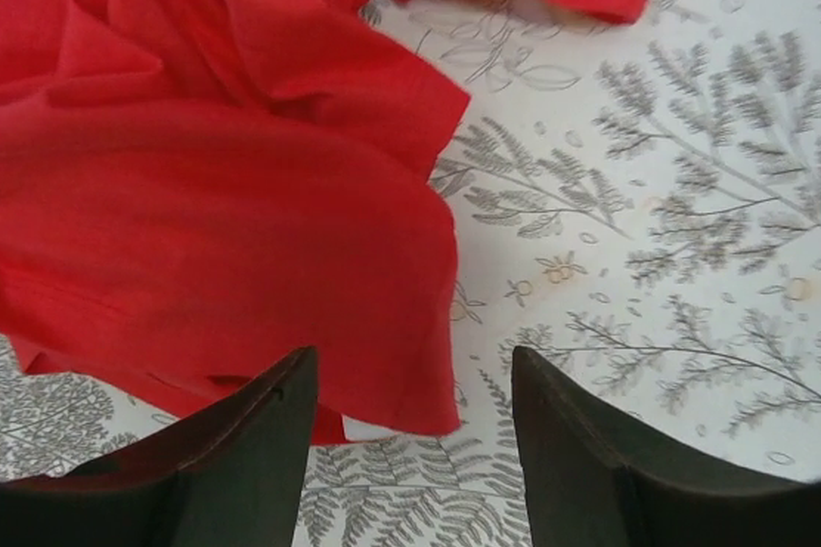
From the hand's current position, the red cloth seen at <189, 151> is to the left.
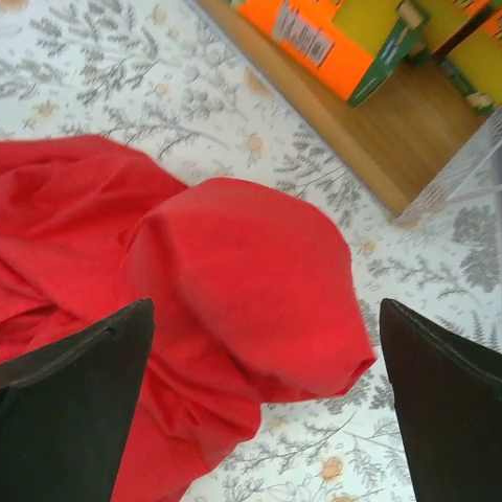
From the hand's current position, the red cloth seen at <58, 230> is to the left.
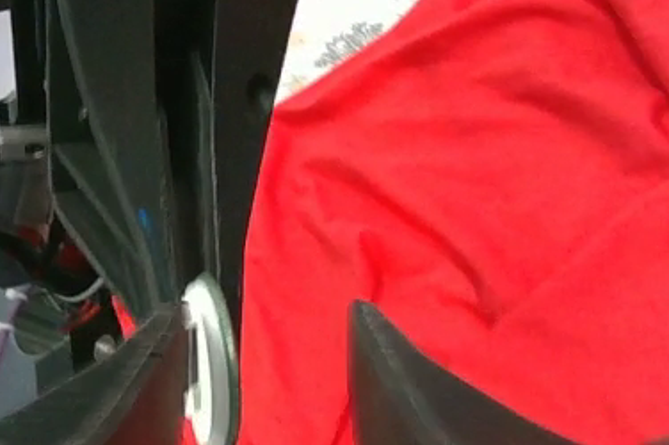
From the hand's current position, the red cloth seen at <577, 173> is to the right.
